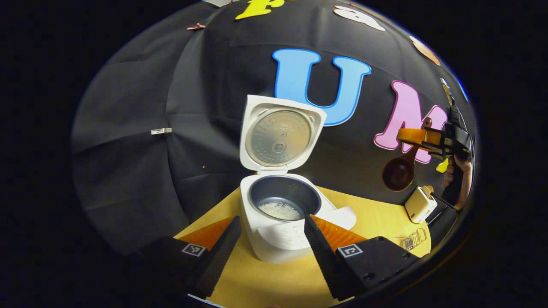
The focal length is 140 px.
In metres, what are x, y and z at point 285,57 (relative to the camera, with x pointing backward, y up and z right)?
(-0.345, 0.388, 0.037)

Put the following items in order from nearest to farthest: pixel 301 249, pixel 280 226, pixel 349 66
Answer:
pixel 301 249
pixel 280 226
pixel 349 66

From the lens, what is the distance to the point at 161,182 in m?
0.484

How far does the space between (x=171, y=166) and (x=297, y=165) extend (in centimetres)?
59.2

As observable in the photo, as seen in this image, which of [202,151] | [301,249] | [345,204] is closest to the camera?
[301,249]

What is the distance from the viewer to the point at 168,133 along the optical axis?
1.586 ft

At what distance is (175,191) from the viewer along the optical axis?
1.827 ft

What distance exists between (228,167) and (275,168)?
385mm

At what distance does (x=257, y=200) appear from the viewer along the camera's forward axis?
1.374ft

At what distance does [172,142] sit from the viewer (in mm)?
513

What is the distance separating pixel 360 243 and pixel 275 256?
20.4cm

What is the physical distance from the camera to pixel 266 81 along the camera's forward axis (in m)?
0.419

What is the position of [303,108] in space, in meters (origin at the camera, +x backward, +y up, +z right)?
(-0.331, 0.146, 0.075)

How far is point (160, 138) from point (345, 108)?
0.754 meters

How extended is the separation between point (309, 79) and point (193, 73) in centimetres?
51.7

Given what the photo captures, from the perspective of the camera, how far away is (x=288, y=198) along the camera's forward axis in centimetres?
46.6

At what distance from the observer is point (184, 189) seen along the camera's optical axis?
616 millimetres

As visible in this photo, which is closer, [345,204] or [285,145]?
[285,145]

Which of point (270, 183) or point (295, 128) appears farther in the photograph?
point (270, 183)

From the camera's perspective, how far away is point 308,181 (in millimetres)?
442

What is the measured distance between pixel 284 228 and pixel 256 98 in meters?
0.310

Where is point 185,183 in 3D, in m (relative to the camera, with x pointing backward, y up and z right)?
(-0.618, -0.156, -0.478)
